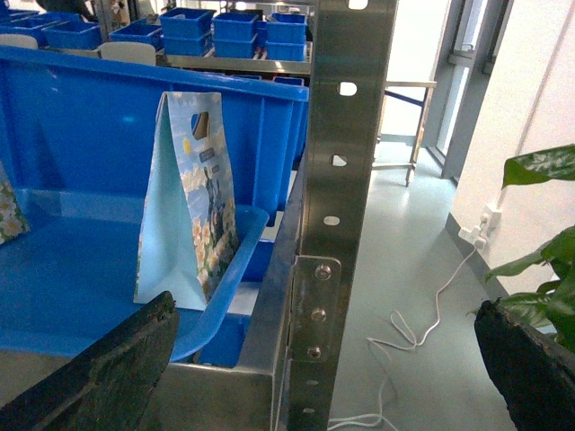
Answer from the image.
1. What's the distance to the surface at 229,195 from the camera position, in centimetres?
34.4 cm
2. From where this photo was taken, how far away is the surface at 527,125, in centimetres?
128.0 cm
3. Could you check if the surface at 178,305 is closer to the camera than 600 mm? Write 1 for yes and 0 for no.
1
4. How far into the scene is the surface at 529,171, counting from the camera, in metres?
0.790 m
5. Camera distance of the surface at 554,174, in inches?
30.5 in
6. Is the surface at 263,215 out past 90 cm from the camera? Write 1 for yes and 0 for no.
0
